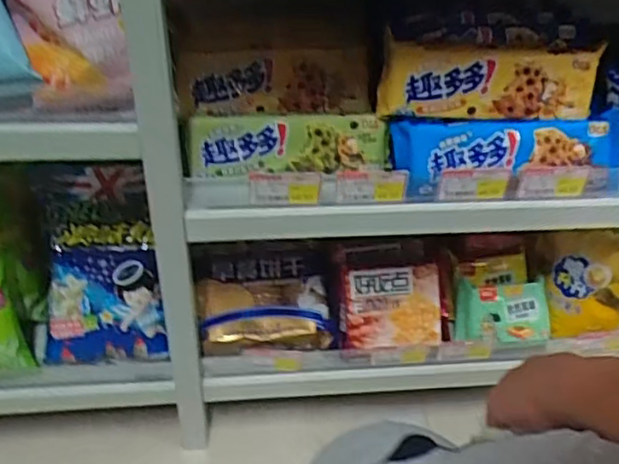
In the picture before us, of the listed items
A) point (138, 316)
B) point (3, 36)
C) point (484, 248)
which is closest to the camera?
point (3, 36)

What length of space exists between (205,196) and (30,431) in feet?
1.52

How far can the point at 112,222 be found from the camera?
0.80m

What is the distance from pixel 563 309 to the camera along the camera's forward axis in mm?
864

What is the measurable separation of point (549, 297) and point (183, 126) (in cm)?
52.8

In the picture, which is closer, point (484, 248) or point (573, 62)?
point (573, 62)

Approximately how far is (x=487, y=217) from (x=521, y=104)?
118 millimetres

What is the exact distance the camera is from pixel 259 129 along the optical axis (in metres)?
0.68

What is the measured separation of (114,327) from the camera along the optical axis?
79.7cm

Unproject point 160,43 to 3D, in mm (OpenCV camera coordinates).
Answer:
(-125, -159, 552)

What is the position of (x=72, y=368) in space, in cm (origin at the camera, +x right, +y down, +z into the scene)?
(-29.7, 17.1, 82.2)

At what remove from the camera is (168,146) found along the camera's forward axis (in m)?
0.61

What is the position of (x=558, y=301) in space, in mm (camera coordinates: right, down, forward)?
(328, 92, 865)

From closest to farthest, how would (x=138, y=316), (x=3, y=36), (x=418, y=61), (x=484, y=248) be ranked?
(x=3, y=36), (x=418, y=61), (x=138, y=316), (x=484, y=248)

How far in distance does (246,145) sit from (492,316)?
0.40 m

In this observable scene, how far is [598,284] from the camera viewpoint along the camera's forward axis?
82.9 cm

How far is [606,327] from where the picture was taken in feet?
2.80

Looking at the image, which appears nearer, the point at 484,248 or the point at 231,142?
the point at 231,142

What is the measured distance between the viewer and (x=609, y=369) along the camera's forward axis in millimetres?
342

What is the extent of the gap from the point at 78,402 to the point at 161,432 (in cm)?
12.9

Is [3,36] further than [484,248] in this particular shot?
No

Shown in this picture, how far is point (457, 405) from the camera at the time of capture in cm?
93.5

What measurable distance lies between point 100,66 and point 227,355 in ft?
1.31
